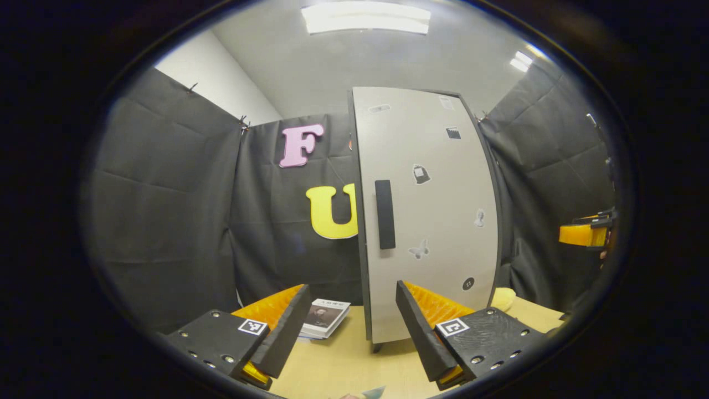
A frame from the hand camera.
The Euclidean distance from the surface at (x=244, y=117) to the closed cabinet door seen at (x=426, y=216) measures 61 in.
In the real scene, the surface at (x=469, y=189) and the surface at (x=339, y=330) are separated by 31 in, point to point.
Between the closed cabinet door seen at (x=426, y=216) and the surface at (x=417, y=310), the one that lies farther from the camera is the closed cabinet door seen at (x=426, y=216).
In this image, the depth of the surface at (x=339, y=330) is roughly 23 in.
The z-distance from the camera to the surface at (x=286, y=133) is 44 in.
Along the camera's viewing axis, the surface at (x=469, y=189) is 16 in out.
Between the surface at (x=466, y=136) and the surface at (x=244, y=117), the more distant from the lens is the surface at (x=244, y=117).
